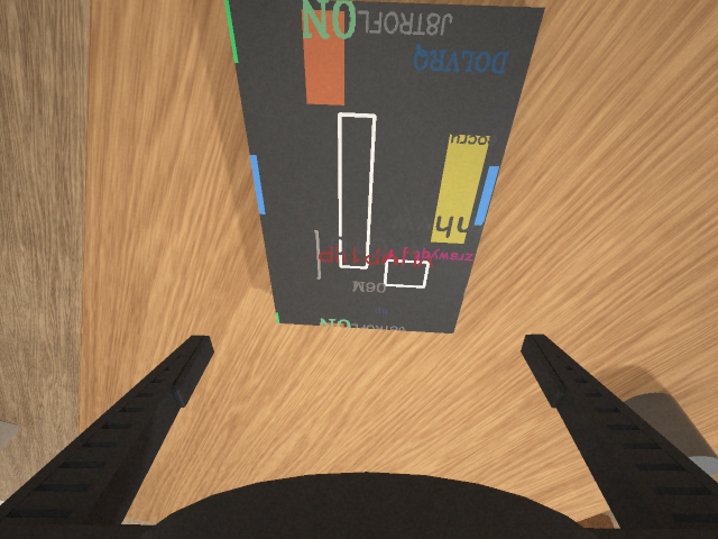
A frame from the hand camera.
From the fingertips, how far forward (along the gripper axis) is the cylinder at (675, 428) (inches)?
3.8 in
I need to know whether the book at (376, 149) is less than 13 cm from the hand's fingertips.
yes
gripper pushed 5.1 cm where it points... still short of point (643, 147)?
yes
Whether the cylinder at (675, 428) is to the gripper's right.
yes
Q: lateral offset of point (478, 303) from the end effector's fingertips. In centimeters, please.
right 8.4 cm
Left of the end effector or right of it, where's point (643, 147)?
right
